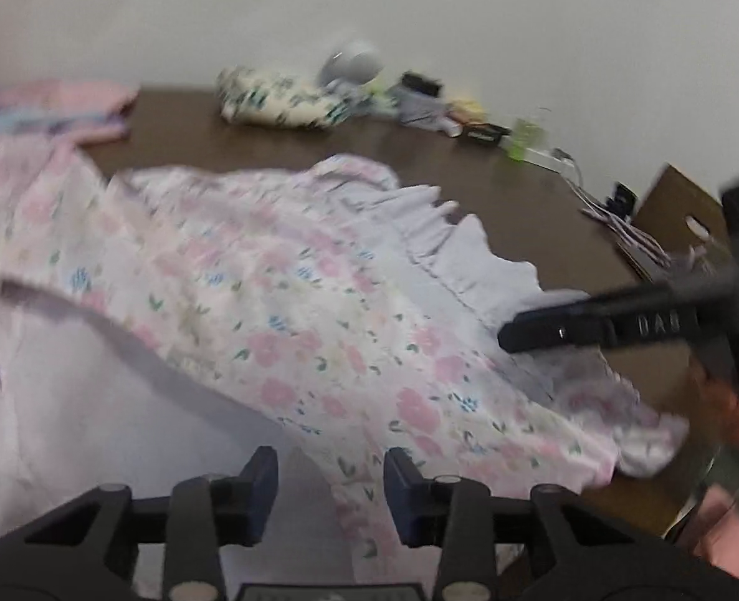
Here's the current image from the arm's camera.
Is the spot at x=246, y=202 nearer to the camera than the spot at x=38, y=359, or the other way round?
The spot at x=38, y=359
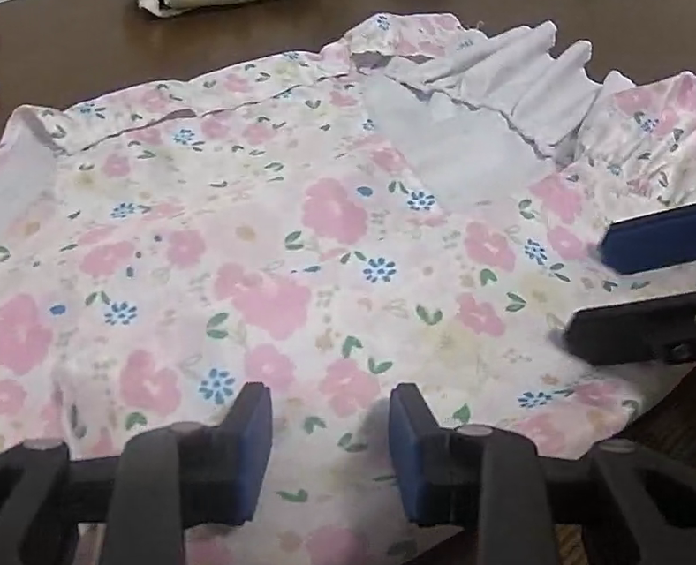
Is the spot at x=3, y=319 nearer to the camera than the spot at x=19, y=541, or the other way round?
The spot at x=19, y=541
